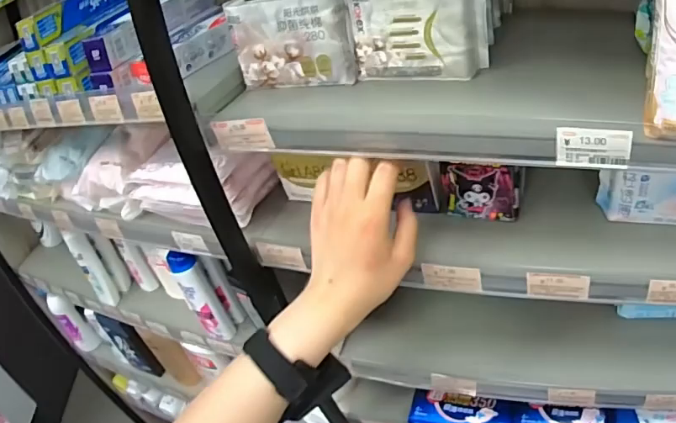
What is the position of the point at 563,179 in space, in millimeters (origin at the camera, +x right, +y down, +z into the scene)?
(235, -33, 504)

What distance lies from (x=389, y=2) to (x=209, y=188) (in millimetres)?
235

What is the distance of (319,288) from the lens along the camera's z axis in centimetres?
42.0

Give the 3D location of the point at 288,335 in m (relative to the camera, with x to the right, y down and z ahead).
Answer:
(-0.044, 0.096, 0.405)

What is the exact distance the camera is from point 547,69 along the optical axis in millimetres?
426

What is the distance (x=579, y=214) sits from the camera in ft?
1.553

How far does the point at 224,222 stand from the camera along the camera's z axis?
1.670 ft

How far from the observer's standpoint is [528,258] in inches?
17.73

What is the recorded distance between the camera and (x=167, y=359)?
1.033 meters

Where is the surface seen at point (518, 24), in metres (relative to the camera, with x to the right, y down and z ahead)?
(0.191, -0.210, 0.523)

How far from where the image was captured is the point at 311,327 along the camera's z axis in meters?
0.406

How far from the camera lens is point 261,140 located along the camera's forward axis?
437 millimetres

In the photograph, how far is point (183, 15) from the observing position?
22.14 inches
